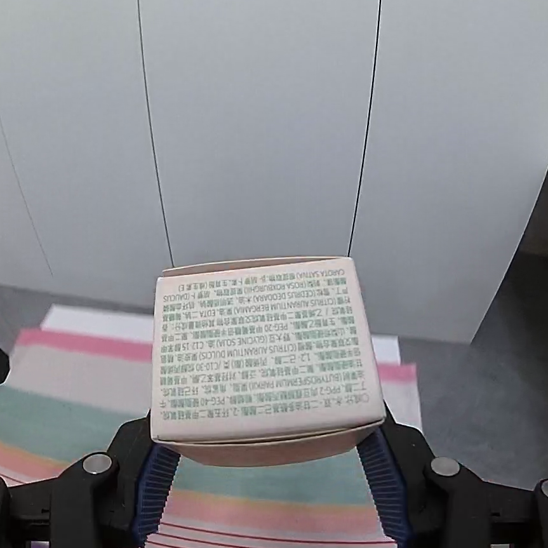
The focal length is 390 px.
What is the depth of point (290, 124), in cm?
75.1
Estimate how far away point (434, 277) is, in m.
0.947
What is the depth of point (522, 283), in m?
1.292
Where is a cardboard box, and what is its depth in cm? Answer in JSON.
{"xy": [263, 354], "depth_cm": 9.3}
